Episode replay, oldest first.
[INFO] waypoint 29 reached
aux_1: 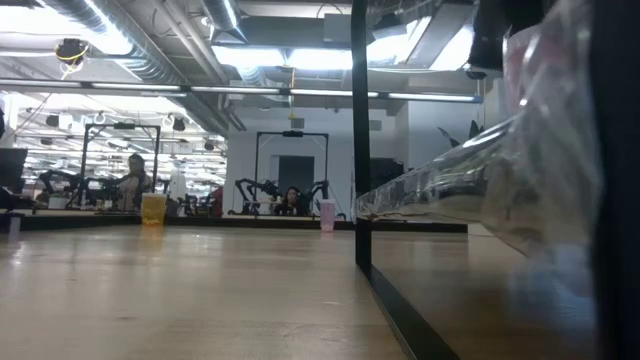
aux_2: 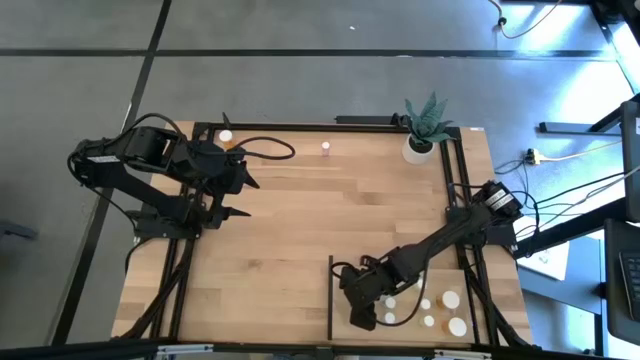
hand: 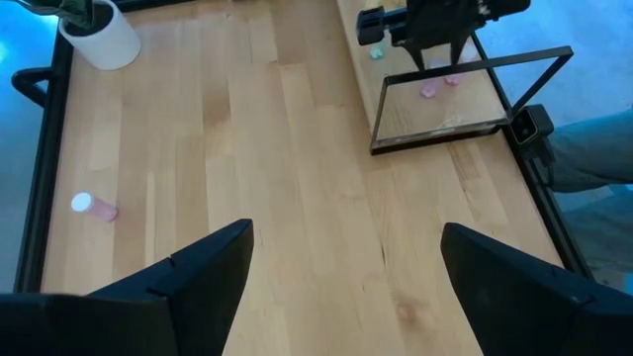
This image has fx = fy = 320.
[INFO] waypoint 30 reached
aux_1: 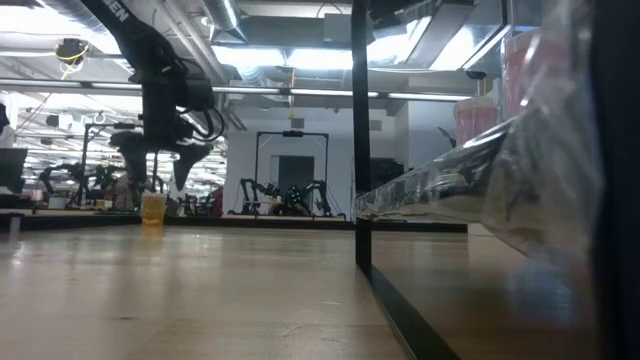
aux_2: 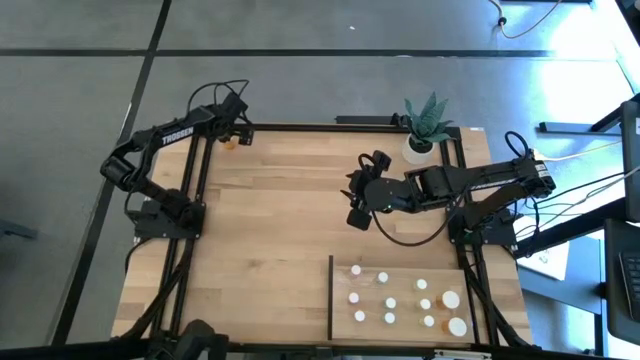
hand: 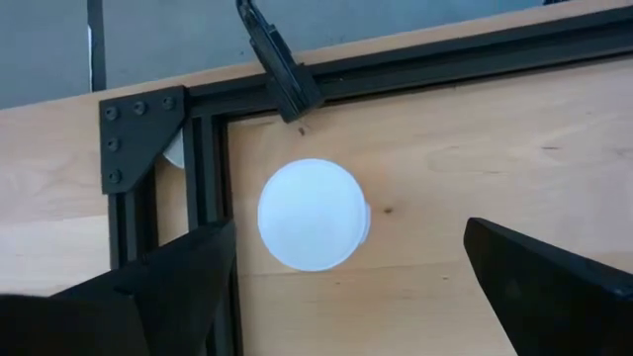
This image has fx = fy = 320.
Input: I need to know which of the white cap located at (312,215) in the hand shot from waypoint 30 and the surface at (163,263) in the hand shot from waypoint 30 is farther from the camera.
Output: the white cap located at (312,215) in the hand shot from waypoint 30
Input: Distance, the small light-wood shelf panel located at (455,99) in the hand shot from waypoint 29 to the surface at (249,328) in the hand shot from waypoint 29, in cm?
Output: about 43.5cm
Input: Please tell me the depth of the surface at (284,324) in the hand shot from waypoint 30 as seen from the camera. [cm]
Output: about 19.4cm
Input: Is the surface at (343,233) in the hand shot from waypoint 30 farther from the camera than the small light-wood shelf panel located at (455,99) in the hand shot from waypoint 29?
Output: no
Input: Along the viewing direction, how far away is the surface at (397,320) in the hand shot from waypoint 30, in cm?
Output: about 18.2cm
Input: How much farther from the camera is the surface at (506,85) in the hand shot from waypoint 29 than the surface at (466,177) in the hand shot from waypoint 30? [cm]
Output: 33.2cm
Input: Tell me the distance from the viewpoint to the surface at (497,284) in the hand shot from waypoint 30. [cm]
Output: about 9.0cm
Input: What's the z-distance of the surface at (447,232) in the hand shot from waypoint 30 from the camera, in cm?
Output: about 18.1cm
